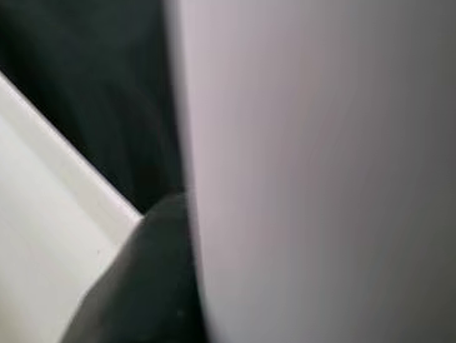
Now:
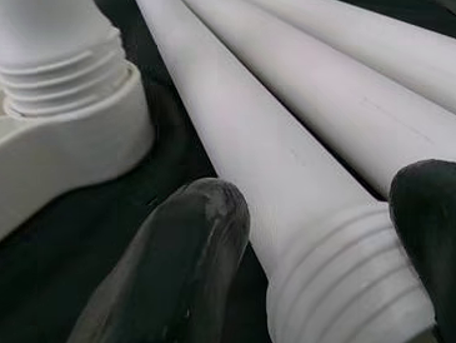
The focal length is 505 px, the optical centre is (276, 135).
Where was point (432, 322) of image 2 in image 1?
on the gripper
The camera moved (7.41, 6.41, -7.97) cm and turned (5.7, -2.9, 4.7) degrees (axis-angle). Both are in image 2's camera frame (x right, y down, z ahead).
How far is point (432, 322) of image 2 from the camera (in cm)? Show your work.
In image 1: it moves with the camera, so can't triangulate
Depth by eye ≈ 8.2 cm
